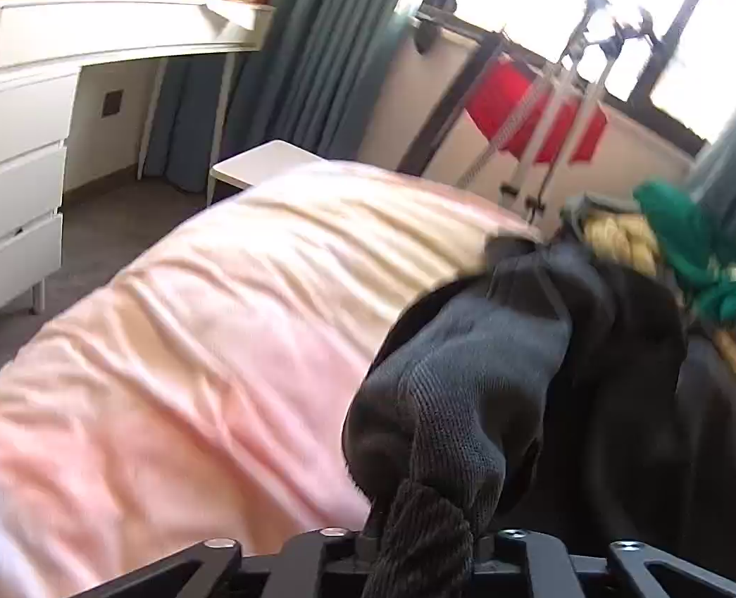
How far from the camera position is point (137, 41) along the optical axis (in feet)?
3.578

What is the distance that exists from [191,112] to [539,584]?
79.74 inches

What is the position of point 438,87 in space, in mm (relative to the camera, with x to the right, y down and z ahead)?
(223, -733, 1703)

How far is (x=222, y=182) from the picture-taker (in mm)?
1185

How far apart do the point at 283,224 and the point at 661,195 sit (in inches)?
53.63

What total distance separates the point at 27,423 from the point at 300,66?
5.650ft

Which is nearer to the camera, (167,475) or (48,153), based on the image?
(167,475)

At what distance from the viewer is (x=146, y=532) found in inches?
8.24

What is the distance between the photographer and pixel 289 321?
372 millimetres

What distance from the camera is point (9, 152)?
0.875m

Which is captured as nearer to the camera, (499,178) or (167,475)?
(167,475)

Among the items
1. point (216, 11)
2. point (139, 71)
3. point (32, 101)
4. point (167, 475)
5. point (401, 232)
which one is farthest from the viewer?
point (139, 71)

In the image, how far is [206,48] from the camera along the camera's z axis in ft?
4.521

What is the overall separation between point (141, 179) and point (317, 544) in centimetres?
212.9

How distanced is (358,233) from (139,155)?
5.799ft

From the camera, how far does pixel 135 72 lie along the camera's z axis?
5.467 ft

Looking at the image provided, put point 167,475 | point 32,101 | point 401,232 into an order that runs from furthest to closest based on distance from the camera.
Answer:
point 32,101
point 401,232
point 167,475

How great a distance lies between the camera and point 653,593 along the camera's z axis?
0.210ft

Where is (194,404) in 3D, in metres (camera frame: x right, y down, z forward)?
(-0.096, 0.055, 0.275)

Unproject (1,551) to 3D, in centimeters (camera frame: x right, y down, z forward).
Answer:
(-16.9, 10.2, 17.3)

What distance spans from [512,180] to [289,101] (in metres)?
0.894

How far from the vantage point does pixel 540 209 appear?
1.181 metres

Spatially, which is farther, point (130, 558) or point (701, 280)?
point (701, 280)
